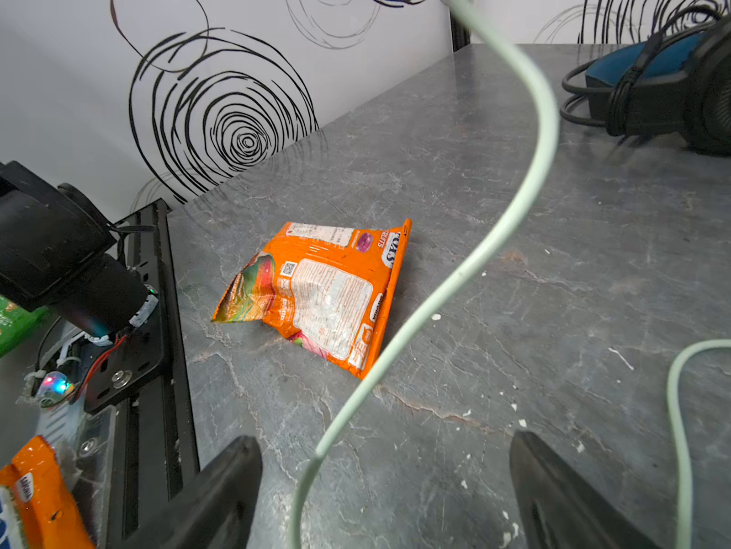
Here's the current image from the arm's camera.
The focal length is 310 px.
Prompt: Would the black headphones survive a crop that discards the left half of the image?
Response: yes

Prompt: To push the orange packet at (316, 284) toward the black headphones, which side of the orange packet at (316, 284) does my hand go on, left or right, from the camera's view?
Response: left

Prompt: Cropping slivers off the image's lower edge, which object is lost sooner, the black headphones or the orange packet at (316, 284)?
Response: the orange packet

